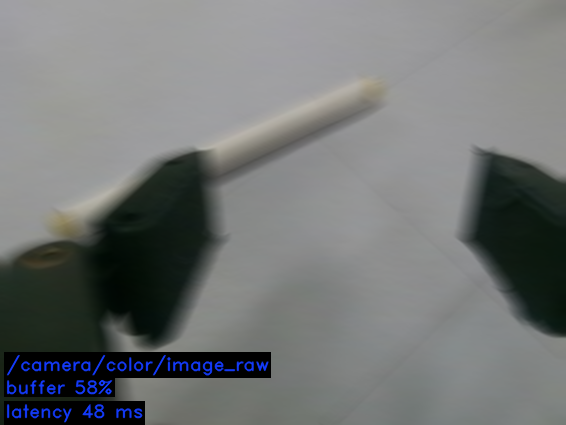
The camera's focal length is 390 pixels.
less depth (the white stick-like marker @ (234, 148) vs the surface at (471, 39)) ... white stick-like marker @ (234, 148)
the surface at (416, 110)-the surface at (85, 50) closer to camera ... surface at (416, 110)
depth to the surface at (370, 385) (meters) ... 0.12
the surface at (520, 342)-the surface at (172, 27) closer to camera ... surface at (520, 342)
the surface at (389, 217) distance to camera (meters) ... 0.15
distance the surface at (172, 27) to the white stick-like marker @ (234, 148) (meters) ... 0.11
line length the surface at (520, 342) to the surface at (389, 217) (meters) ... 0.06
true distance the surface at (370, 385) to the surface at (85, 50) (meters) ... 0.22
